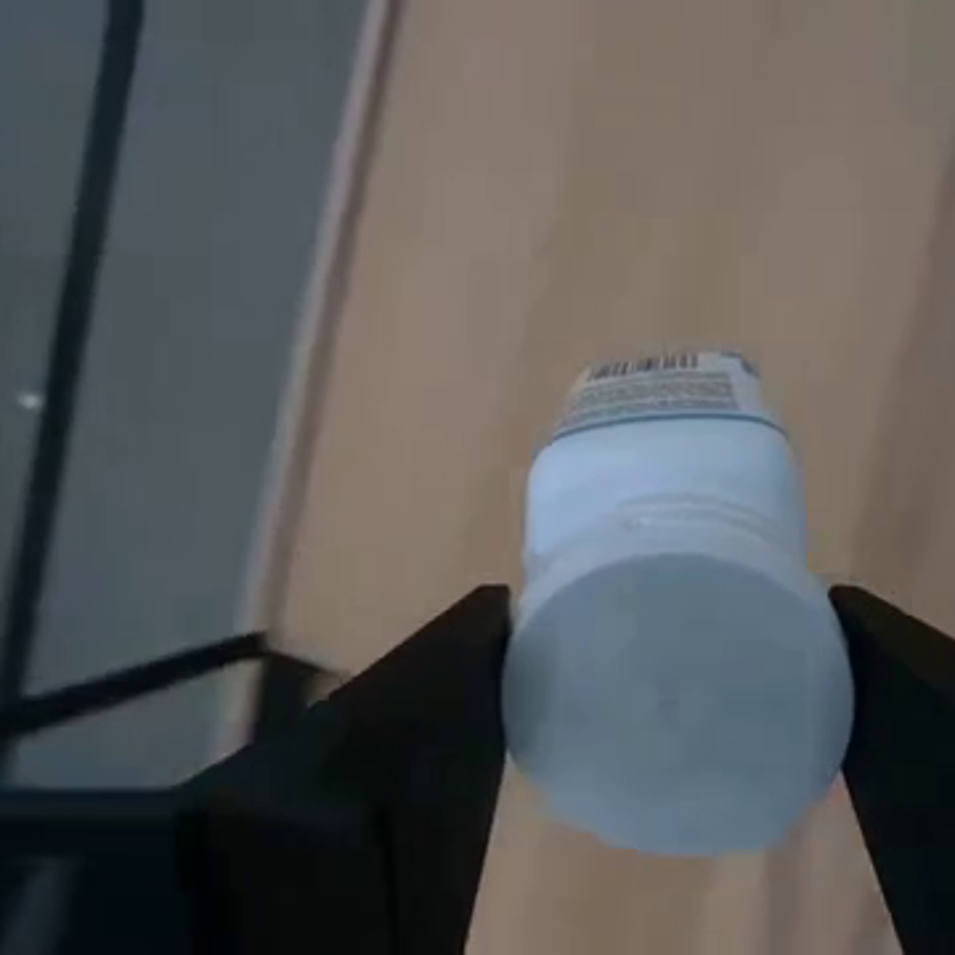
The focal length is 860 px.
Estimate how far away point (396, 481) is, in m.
0.304
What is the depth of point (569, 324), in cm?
28.8
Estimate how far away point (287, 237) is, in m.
1.265
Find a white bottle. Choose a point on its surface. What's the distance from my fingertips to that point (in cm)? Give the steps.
Where the fingertips would meet: pixel (679, 635), depth ≈ 11.0 cm
White bottle: pixel (672, 624), depth ≈ 8.8 cm
Forward = object depth - fingertip depth = 8.8 - 11.0 = -2.2 cm
Right of the fingertips ≈ -0.3 cm
Down from the fingertips ≈ -0.5 cm
Distance = sqrt(forward^2 + right^2 + down^2) = sqrt((-2.2)^2 + (-0.3)^2 + (-0.5)^2) = 2.3 cm
